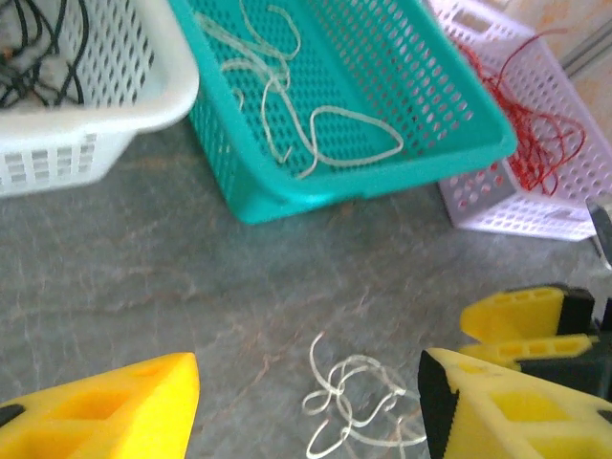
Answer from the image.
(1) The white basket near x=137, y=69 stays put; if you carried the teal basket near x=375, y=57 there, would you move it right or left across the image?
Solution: left
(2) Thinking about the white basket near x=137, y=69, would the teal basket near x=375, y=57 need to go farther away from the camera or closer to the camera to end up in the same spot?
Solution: closer
